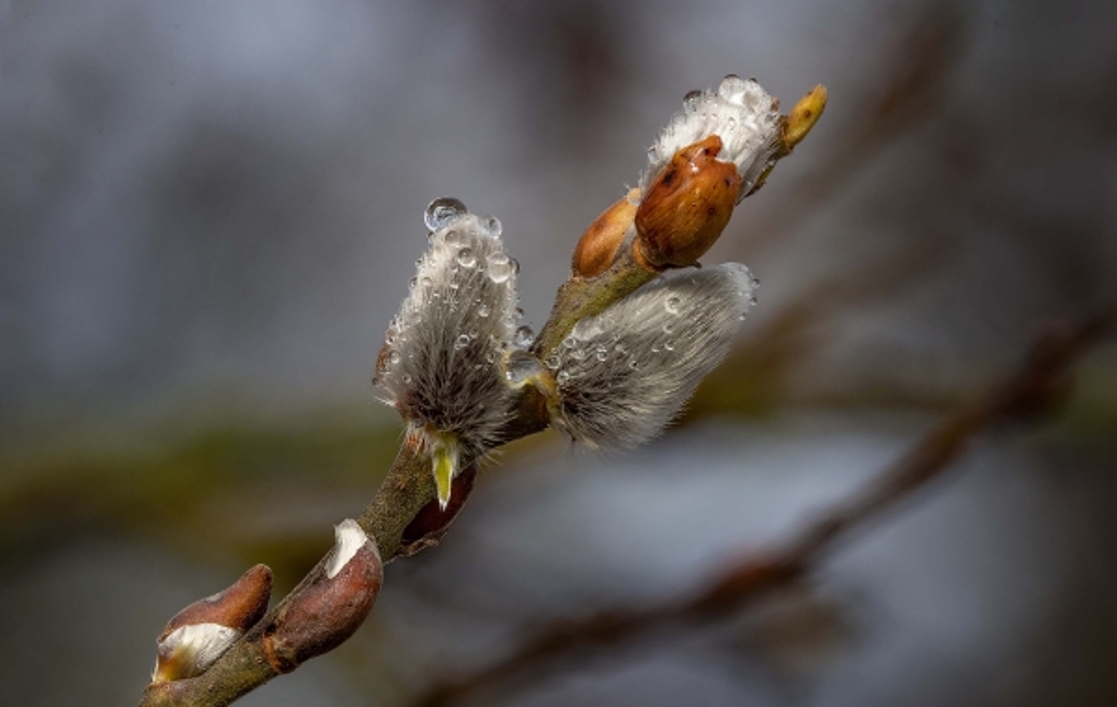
The estimated depth of the reddish-brown bud scale located at 324,611 from the camera is 9 cm.
From where the picture was taken, the spot at 540,373 is about 10 cm away.
The spot at 442,278 is at a depth of 9 cm.
